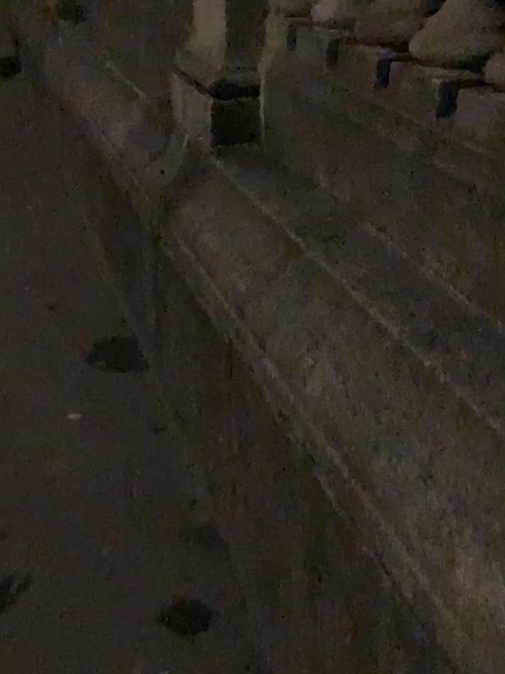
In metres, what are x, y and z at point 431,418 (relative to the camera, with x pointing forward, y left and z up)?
(1.31, -0.21, -0.10)

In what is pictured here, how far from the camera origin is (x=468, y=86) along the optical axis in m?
1.61

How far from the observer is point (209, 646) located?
6.41 ft

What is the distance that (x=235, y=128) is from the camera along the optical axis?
7.91 ft

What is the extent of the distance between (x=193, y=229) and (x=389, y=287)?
773 mm

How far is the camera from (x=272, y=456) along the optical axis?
1.71 meters

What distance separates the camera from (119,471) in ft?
8.18

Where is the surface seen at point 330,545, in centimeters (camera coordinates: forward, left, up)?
(150, -11, -28)

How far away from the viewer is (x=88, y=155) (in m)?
3.99

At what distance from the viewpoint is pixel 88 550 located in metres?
2.22

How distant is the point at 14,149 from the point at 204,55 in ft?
8.32

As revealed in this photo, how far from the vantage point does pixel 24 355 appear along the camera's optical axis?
305 centimetres

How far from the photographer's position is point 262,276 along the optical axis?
6.21ft

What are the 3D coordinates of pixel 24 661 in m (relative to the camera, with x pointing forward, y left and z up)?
(1.93, 0.40, -0.57)
